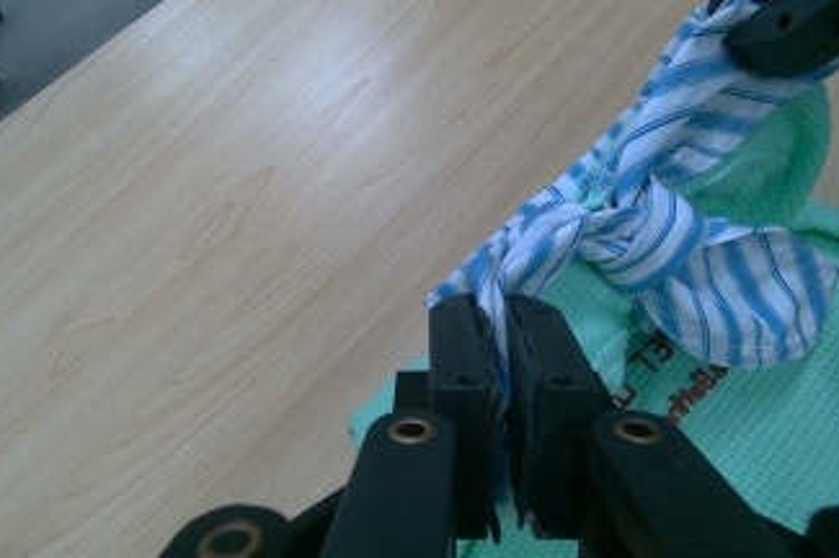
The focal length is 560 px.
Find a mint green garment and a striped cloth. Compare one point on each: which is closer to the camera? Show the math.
Mint green garment: pixel (832, 430), depth ≈ 16.4 cm
Striped cloth: pixel (726, 282), depth ≈ 11.4 cm
Depths: 11.4 < 16.4
Closer to the camera: striped cloth
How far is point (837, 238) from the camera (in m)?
0.19
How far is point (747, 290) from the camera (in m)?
0.12
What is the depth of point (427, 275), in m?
0.22
